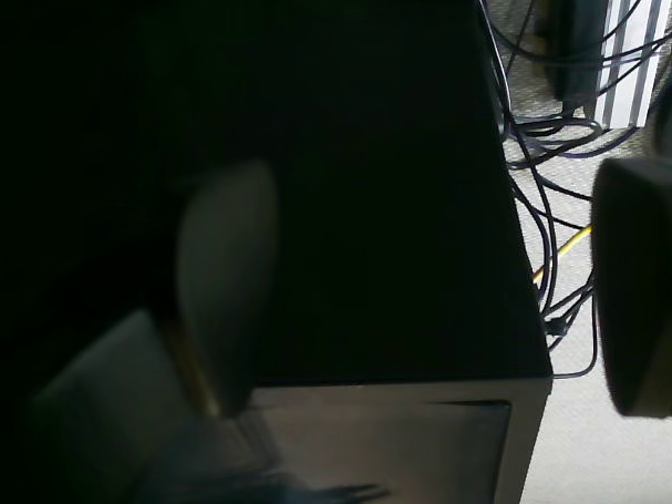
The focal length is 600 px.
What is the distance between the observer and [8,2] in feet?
1.80

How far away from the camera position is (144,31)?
0.48 meters

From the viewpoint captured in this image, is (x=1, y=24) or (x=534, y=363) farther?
(x=1, y=24)

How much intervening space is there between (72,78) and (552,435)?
0.97 meters

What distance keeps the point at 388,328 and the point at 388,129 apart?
141 mm

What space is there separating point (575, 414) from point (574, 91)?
634 millimetres

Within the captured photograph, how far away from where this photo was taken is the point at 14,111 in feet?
1.33

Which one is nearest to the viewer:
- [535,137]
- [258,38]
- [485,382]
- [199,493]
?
[485,382]

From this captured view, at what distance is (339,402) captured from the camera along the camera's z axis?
0.24 metres

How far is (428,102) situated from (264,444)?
0.21 m

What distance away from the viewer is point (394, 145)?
0.33 m

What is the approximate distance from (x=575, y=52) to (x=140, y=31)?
41.3 cm

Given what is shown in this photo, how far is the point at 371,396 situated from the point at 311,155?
149 mm

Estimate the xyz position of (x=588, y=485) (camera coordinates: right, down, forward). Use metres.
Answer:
(0.512, 0.478, 1.163)

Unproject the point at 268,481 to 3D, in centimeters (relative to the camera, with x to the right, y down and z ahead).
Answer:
(-2.9, 10.7, 29.5)

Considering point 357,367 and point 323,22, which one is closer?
point 357,367

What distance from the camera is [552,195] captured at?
2.403 ft

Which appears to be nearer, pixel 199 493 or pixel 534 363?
pixel 534 363

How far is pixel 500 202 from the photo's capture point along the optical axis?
289 millimetres

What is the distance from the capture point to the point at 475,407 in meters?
0.24

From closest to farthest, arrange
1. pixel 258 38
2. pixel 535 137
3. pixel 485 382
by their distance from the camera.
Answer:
pixel 485 382, pixel 258 38, pixel 535 137

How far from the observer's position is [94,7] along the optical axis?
524mm

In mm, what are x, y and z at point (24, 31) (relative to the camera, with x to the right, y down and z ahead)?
(-230, -167, 500)
